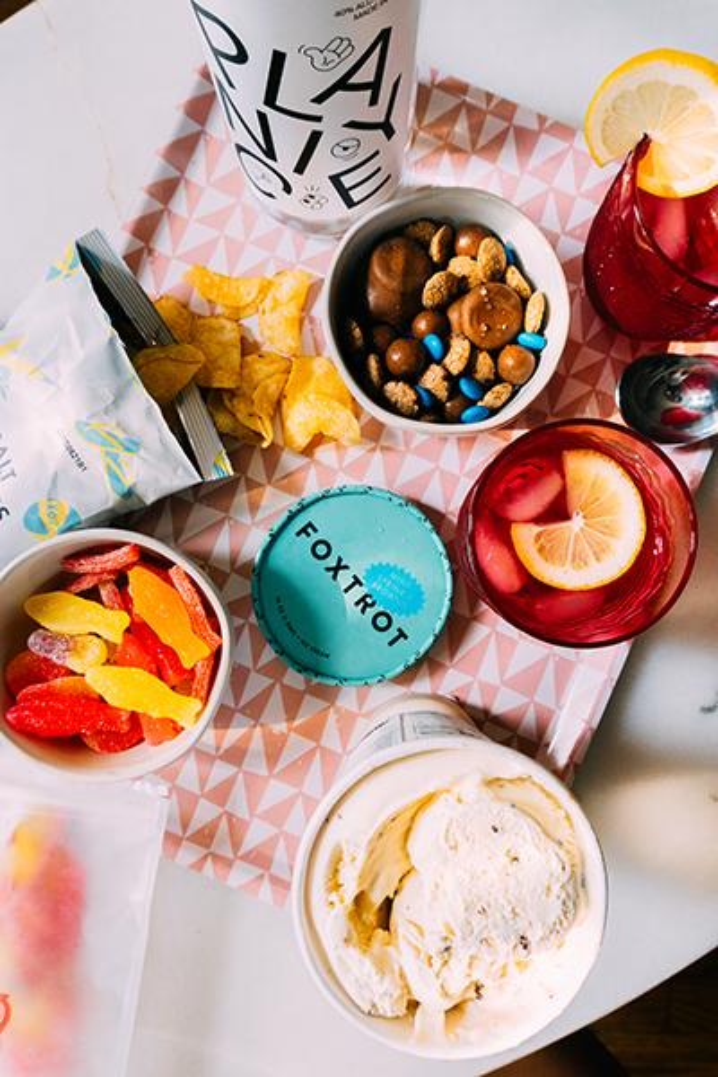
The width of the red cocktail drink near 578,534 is 92 mm.
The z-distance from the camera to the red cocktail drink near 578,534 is 629 mm.
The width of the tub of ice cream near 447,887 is 113 mm.
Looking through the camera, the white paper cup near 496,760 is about 576 mm away.
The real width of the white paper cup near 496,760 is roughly 109 mm.
